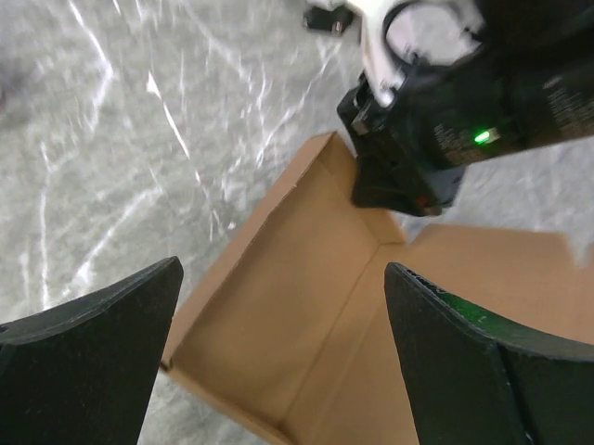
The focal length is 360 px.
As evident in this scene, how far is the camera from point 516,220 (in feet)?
1.39

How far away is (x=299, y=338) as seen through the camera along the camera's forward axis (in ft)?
0.99

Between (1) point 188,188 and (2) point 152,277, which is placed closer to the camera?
(2) point 152,277

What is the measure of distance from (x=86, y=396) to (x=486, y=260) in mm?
272

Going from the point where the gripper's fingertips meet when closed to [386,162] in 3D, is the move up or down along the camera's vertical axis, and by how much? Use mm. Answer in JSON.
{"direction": "up", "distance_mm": 59}

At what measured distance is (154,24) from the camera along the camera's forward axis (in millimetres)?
379

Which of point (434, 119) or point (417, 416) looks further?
point (434, 119)

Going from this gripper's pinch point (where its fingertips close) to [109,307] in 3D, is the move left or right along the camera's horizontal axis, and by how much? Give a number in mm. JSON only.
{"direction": "left", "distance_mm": 42}

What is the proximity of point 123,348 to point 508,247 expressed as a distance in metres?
0.27

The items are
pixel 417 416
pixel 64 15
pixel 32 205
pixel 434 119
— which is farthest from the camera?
pixel 64 15

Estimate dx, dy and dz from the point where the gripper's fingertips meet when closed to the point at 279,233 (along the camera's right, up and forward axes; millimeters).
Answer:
(-6, 11, 133)

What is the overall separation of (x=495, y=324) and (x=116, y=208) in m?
0.30

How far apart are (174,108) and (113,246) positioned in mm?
147

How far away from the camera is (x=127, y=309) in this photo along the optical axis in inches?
4.05

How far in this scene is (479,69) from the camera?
0.597 feet

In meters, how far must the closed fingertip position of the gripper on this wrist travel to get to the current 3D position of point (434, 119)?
0.13

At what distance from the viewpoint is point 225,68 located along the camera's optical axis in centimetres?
38.4

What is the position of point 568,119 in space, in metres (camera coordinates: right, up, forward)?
(0.122, 0.047, 0.161)

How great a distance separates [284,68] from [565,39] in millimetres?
308

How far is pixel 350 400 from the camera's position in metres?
0.26

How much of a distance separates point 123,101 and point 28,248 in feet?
0.51

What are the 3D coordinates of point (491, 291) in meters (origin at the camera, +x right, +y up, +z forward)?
(0.137, -0.047, 0.252)

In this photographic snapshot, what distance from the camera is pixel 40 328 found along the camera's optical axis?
0.251ft

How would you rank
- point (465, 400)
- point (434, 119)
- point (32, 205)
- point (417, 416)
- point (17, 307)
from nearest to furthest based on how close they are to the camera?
point (465, 400) < point (417, 416) < point (434, 119) < point (17, 307) < point (32, 205)

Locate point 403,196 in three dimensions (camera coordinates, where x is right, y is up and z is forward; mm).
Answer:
(81, 22, 272)

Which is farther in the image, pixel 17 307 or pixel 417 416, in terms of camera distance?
pixel 17 307

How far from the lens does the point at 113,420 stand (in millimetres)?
96
